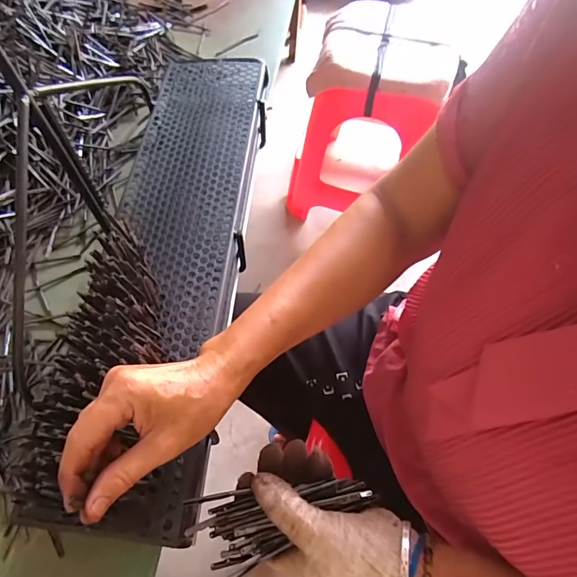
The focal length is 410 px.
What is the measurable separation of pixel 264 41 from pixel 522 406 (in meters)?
0.788

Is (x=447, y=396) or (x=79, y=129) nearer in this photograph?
(x=447, y=396)

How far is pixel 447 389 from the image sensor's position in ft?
0.918

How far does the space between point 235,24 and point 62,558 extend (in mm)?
894

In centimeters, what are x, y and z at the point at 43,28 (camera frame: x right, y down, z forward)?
(-38.1, -40.3, 62.5)

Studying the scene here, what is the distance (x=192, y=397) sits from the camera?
261mm

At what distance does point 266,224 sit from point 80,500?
1122 mm

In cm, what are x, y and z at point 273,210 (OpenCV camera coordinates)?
(-5.3, -24.5, 132.2)

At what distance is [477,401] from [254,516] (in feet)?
0.578

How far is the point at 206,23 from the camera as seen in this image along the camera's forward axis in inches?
32.01

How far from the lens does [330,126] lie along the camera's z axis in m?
1.111

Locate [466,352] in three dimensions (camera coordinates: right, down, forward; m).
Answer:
(0.112, 0.041, 0.269)

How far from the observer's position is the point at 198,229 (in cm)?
45.0

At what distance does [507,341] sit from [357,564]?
17.0cm

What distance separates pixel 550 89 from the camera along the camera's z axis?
227 mm

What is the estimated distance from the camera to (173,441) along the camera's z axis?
251mm

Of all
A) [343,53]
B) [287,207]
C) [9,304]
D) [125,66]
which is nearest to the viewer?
[9,304]

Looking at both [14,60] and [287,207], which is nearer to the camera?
[14,60]

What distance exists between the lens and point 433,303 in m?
0.309

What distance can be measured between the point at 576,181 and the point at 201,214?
34.1 centimetres

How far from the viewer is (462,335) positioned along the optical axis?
0.894 feet

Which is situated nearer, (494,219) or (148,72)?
(494,219)

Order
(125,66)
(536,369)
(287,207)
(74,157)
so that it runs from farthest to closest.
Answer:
1. (287,207)
2. (125,66)
3. (74,157)
4. (536,369)
